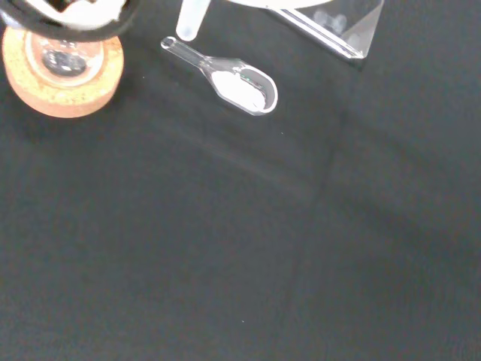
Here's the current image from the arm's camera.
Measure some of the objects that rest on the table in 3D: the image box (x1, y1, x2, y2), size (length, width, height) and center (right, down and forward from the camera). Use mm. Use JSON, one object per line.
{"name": "round cork stand", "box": [2, 27, 124, 118], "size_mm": [78, 55, 28], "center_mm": [-126, -74, 334]}
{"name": "clear plastic scoop", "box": [161, 37, 278, 116], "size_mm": [105, 31, 23], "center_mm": [-16, -87, 386]}

